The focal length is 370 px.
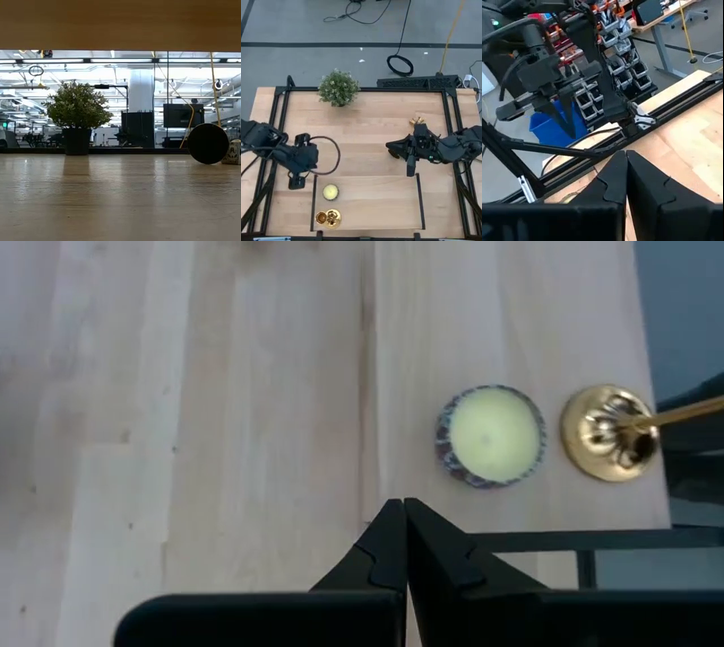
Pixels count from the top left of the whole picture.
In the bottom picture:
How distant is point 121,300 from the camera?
1.284ft

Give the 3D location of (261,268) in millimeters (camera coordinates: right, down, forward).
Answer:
(-115, -202, 408)

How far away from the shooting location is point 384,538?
0.078m

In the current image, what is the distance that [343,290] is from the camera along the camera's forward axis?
41.1cm

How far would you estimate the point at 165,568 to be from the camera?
1.158ft

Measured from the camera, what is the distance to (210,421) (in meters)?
0.378

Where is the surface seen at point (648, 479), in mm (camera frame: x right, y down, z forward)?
(195, 22, 248)

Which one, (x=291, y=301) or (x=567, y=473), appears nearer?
(x=567, y=473)

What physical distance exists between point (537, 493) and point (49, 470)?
444 millimetres

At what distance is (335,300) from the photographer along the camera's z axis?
1.340ft

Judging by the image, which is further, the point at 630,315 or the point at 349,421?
the point at 349,421

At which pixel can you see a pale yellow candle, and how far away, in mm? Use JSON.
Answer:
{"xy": [491, 437], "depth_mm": 210}

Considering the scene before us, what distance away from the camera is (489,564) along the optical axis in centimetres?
6.6

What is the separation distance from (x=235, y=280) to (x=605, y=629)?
0.453 metres

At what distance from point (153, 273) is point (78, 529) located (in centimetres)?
28.0

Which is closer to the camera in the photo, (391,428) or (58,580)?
(391,428)

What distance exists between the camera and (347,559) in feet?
0.228
